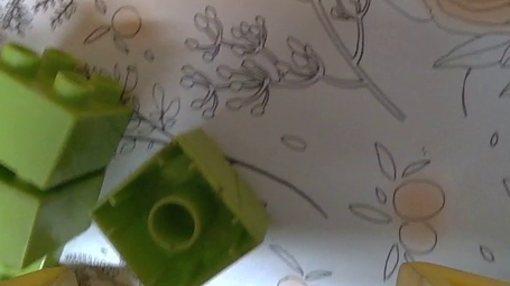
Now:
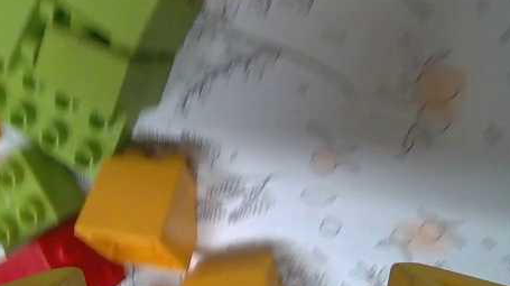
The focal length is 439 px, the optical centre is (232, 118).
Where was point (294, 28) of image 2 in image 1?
[246, 134]
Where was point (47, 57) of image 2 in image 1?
out of view
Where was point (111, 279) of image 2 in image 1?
out of view
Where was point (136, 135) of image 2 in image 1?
[64, 258]
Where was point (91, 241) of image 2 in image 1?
out of view
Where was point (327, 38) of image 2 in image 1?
[287, 146]
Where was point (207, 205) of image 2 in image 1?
out of view
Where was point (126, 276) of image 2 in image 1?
out of view
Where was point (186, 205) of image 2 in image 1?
out of view
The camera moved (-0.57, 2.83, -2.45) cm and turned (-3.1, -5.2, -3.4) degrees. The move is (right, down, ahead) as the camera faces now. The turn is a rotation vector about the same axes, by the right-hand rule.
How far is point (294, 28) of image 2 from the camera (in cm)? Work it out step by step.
Same point in image 1: (246, 134)
Lens distortion: small
Without the rotation = (246, 134) rotated by (3.1, 5.2, 3.4) degrees = (286, 112)
Parallax in y = 112 - 28 = 84 px
Pixels from centre = 112 - 118 = -6 px
Depth = (focal length * move down - pixels from centre * move ahead) / parallax = (439 * 2.83 - (-6) * (-2.45)) / 84 = (1242.37 - 14.7) / 84 = 1227.67 / 84 = 14.6 cm
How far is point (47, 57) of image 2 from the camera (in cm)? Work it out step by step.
Same point in image 1: out of view, so can't triangulate
Estimated depth ≈ 13.8 cm
